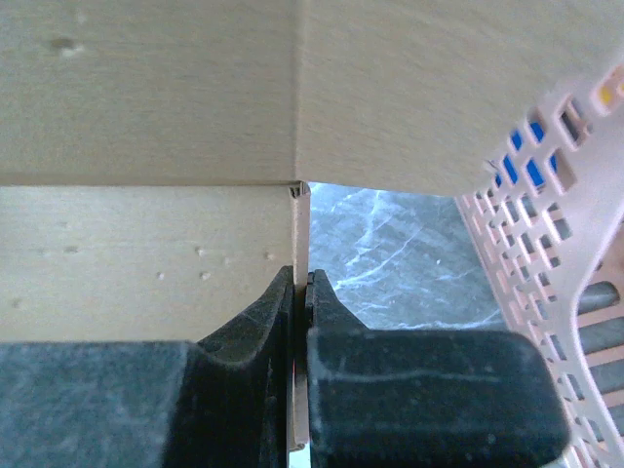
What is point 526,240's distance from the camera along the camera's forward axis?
0.191 metres

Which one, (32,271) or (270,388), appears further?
(32,271)

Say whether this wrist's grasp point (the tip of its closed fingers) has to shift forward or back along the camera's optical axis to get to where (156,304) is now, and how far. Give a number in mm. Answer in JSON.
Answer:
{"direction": "forward", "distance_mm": 38}

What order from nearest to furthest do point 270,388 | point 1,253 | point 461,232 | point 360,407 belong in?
1. point 360,407
2. point 270,388
3. point 1,253
4. point 461,232

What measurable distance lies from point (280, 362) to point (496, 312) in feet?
0.719

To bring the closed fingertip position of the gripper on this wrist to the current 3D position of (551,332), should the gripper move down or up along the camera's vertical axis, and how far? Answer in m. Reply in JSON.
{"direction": "down", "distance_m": 0.035}

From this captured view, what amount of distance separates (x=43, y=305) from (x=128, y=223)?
56 millimetres

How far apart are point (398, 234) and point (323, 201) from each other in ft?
0.219

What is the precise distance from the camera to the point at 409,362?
3.2 centimetres

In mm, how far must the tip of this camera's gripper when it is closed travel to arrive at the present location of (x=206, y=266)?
64

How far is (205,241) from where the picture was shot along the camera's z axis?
18.5 centimetres

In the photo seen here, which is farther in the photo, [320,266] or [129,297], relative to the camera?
[320,266]

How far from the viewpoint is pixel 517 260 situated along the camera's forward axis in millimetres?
210

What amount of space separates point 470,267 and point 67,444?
27.7 centimetres

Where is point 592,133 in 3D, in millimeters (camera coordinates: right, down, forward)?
(79, -28, 110)

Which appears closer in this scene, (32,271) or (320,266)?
(32,271)

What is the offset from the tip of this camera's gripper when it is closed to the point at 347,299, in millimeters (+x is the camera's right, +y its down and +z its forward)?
(24, 35, 138)

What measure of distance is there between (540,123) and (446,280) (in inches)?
6.18

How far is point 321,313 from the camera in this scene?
0.101 metres

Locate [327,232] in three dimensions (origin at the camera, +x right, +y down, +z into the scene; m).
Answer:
(0.006, 0.001, 0.306)

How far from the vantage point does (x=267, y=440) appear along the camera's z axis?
6.8 cm

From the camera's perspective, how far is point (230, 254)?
0.187 meters

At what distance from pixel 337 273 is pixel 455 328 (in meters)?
0.094

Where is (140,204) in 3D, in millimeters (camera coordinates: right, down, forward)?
(-84, -13, 181)

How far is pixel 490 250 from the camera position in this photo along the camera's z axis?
24.9 cm

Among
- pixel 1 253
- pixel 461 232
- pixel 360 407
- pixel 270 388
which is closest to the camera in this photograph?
pixel 360 407

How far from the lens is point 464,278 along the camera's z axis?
27.3cm
